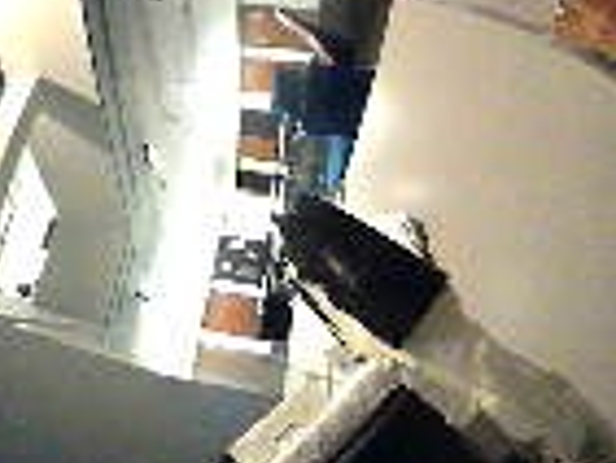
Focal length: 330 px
Pixel (54,452) lies at roughly 1.68 meters from the camera.
In camera coordinates, pixel (115,281) has a depth of 3.66 meters.
In the real scene, pixel (10,15) and pixel (67,41) are separated by 0.84 meters, point to point.
The distance from pixel (115,281) to pixel (45,155) is 1.98 meters.
For pixel (6,19) versus pixel (45,155), the deeper object is pixel (45,155).
Seen from the camera, of pixel (382,124) and pixel (67,41) the further one is pixel (67,41).
